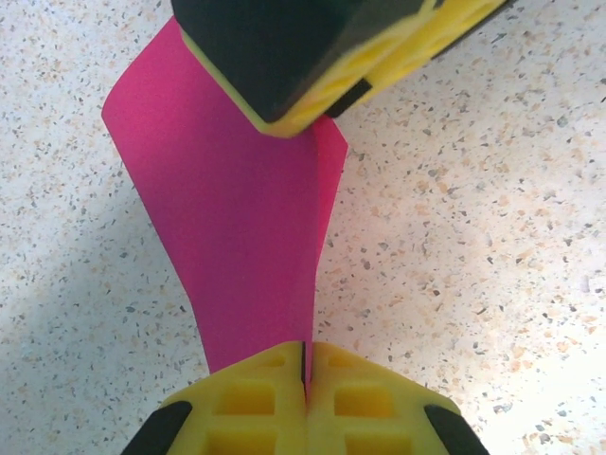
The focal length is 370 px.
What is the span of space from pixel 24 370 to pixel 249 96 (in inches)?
8.20

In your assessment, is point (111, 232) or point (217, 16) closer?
point (217, 16)

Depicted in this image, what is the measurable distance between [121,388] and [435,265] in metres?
0.155

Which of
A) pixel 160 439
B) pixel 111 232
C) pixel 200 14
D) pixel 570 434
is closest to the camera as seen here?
pixel 160 439

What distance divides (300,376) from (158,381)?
12.6cm

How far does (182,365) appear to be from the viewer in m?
0.166

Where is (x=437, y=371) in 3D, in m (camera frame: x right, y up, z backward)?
(0.049, -0.052, -0.134)

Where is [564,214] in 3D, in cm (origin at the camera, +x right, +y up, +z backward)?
(8.9, 0.4, -12.5)

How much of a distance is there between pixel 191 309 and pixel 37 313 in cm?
9.6

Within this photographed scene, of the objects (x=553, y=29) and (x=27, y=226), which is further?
(x=27, y=226)

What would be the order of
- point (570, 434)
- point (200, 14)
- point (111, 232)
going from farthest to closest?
1. point (111, 232)
2. point (570, 434)
3. point (200, 14)

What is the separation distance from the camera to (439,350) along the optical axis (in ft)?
0.439

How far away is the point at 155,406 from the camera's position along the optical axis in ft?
0.553

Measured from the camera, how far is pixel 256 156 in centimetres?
15.9

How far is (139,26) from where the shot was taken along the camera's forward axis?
0.186m

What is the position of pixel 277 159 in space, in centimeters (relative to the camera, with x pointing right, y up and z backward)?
(-1.1, 2.8, -15.5)

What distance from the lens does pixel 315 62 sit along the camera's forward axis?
60mm

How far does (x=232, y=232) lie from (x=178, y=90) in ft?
0.247

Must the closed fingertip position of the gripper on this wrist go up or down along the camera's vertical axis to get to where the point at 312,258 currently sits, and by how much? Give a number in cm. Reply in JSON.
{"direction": "up", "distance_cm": 2.2}

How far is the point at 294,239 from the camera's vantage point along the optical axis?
151 millimetres

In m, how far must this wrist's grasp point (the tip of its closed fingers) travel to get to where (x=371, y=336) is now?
0.055

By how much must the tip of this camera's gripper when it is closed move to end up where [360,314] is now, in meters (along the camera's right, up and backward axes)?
(0.021, 0.000, -0.050)

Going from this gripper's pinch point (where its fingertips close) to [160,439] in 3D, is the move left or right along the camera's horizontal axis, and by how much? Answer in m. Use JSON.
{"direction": "left", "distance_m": 0.022}

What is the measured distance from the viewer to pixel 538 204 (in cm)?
12.7

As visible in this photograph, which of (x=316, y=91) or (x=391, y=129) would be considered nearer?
(x=316, y=91)

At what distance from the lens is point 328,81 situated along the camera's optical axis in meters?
0.074

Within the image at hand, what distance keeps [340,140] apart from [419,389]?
0.346 ft
